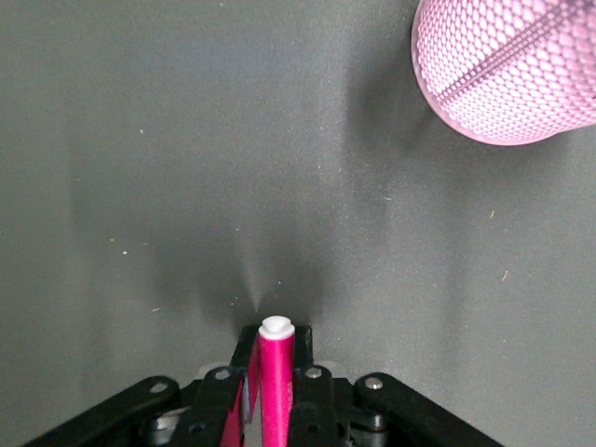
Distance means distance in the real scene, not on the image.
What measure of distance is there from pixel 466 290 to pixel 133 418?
0.131 meters

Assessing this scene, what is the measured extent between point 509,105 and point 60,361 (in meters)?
0.205

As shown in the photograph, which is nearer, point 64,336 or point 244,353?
point 244,353

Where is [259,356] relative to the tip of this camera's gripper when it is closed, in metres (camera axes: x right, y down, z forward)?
(-0.007, -0.009, -0.016)

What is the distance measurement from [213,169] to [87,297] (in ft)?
0.263

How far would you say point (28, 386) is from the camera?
16.3cm

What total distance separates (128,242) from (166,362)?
5.6cm

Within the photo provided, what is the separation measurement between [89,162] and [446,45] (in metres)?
0.144

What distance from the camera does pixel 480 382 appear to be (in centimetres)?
15.8

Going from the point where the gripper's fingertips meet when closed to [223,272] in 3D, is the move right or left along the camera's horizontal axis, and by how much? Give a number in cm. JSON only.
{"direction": "left", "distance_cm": 2.3}

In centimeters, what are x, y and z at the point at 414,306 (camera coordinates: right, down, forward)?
(4.9, 3.4, 15.5)

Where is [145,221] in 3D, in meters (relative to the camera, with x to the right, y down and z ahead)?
(-0.066, -0.003, 0.153)

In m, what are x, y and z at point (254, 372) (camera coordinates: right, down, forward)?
(-0.018, 0.058, 0.143)

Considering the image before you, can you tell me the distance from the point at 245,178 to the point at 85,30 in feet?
0.290

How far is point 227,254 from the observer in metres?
0.154

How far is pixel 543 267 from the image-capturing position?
0.152 m

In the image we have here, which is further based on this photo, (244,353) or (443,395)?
(443,395)

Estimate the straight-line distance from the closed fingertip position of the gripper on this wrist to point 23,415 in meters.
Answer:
0.119

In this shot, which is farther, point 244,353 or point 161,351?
point 161,351

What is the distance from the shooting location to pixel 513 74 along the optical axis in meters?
0.097

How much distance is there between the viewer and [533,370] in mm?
156

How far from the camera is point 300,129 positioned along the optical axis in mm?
148

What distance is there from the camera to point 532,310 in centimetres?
15.4

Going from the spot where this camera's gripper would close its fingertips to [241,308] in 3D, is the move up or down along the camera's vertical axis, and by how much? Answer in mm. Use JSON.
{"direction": "up", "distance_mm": 27}

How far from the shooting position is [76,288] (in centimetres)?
15.7
